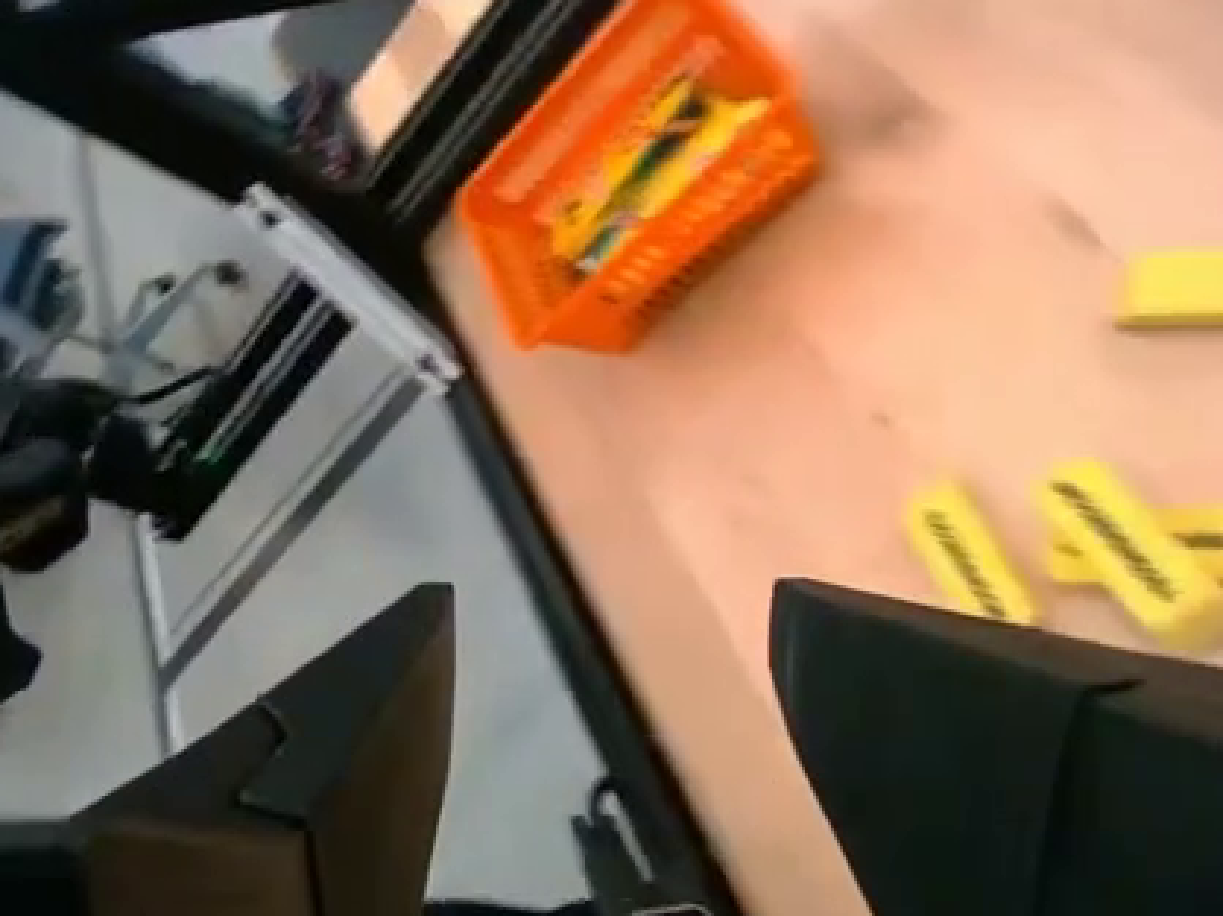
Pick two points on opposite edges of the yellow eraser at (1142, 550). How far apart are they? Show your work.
True size ≈ 2.1 cm
Edges: (1107, 584), (1164, 530)
Size in pixels = √((1164 - 1107)² + (584 - 530)²) = 79 px
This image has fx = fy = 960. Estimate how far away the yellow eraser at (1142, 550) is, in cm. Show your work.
Depth = focal length · true size / size in pixels = 960 · 2.1 / 79 = 25.5 cm
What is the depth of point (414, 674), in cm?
8.6
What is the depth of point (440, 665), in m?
0.097
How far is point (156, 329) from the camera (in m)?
2.833
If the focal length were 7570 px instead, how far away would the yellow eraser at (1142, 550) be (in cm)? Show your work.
Depth = focal length · true size / size in pixels = 7570 · 2.1 / 79 = 201.2 cm
